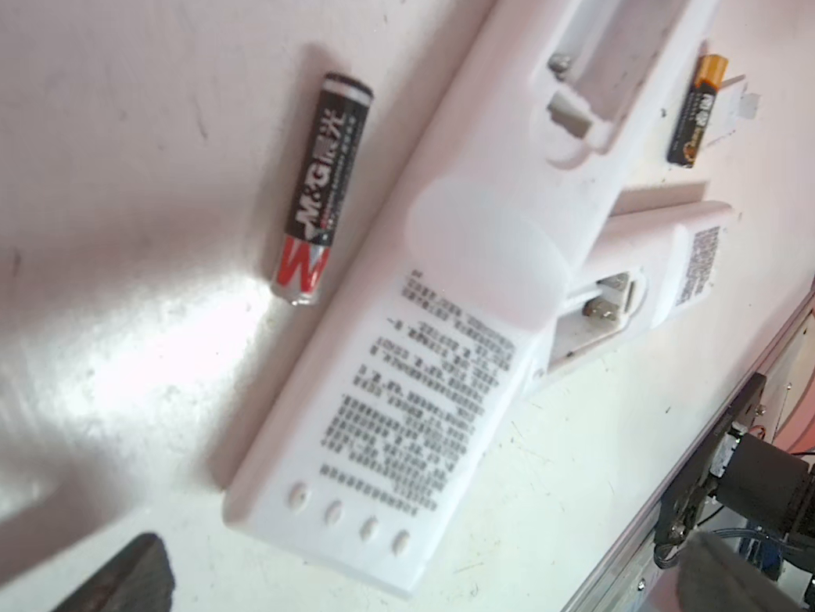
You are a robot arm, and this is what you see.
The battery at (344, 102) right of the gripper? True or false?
False
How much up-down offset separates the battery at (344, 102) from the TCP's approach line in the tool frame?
7.0cm up
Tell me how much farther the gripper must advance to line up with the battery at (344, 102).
4.0cm
